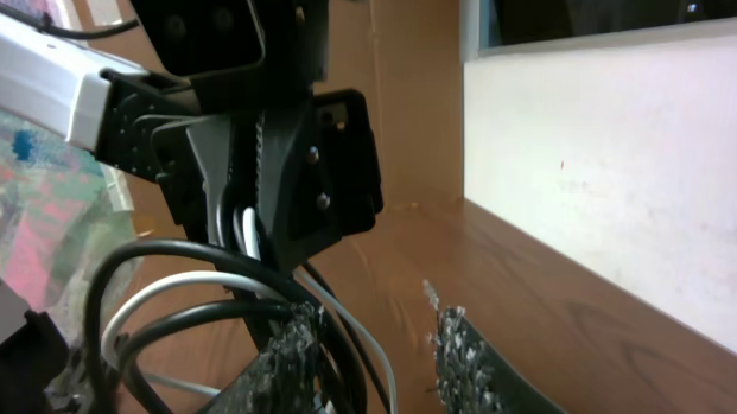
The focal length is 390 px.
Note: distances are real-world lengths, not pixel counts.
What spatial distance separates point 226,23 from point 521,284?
60.9 centimetres

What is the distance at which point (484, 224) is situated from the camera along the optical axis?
2.839 feet

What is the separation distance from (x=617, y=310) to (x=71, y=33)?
26.74 inches

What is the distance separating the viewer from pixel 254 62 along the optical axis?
15.6 centimetres

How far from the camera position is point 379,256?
0.76 metres

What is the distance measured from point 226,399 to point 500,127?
0.87 meters

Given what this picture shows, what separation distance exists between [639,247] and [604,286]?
85mm

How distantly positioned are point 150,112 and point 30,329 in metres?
0.26

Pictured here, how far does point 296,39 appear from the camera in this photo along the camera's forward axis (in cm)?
16.0

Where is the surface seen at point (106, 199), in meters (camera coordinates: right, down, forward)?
(-0.572, -0.016, 0.833)

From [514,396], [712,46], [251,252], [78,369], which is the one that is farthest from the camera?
[78,369]

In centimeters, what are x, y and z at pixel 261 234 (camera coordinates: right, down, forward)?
(-3.1, 0.8, 11.3)

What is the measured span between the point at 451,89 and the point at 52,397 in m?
0.92

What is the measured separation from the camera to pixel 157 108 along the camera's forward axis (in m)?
0.22

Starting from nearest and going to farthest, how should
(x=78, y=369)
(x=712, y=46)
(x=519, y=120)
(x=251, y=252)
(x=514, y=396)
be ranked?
(x=514, y=396) → (x=251, y=252) → (x=712, y=46) → (x=78, y=369) → (x=519, y=120)

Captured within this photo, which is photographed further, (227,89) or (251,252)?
(227,89)

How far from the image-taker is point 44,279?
84.0cm

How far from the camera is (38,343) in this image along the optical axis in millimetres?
335

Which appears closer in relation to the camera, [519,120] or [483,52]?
[519,120]

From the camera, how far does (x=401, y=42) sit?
892 millimetres

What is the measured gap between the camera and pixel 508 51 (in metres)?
0.81

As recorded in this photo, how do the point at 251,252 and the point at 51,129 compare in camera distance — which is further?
the point at 51,129

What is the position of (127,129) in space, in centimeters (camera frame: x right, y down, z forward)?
(-14.1, -4.5, 22.4)
